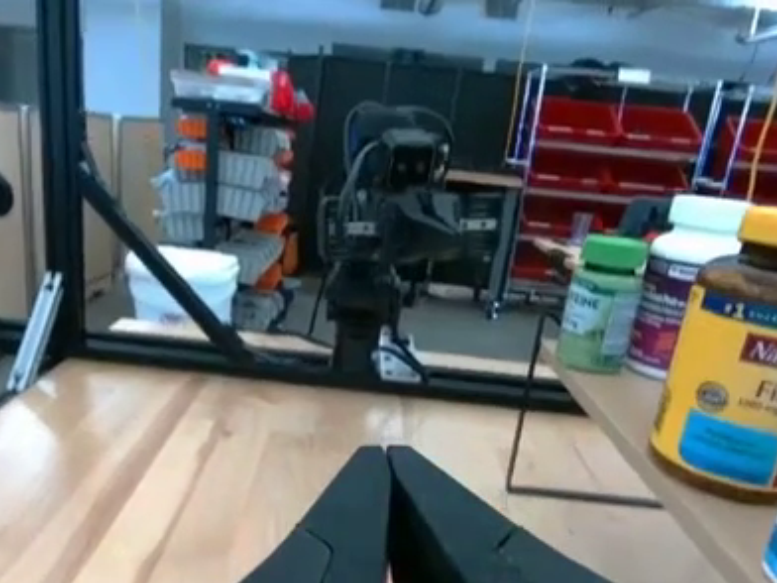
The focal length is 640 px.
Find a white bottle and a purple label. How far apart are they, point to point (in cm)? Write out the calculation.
White bottle: at (706, 217), depth ≈ 43.7 cm
Purple label: at (666, 276), depth ≈ 44.9 cm
Offset across the image ≈ 4.5 cm
Depth offset = 44.9 - 43.7 = 1.2 cm
Distance = sqrt(offset across the image^2 + depth offset^2) = sqrt(4.5^2 + 1.2^2) = 4.7 cm
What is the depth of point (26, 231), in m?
2.962
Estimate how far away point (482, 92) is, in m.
4.035
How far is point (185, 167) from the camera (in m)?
2.580
